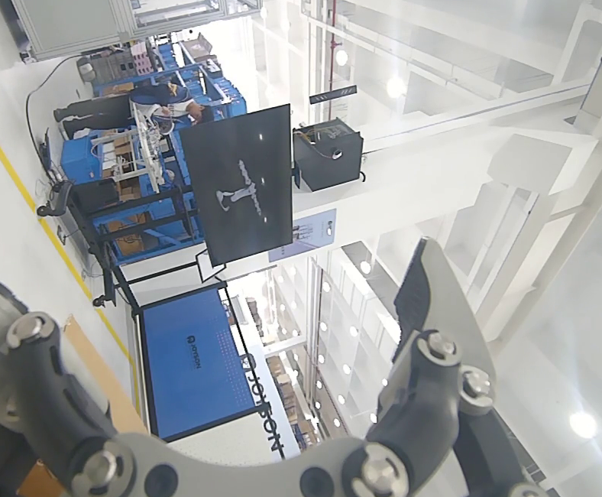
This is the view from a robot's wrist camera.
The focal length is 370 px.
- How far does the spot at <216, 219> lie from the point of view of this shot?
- About 283.4 cm.
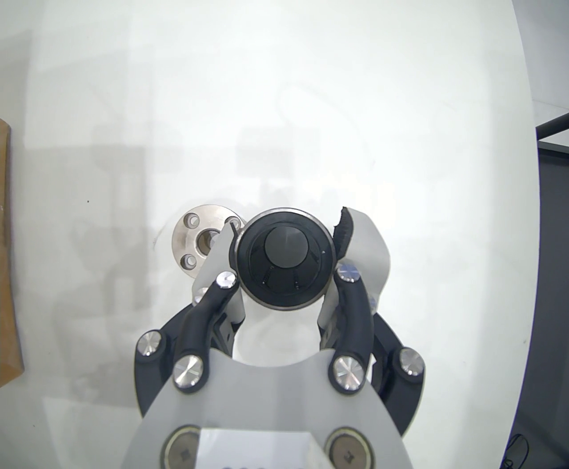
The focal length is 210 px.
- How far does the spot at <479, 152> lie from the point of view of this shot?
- About 17.7 cm.
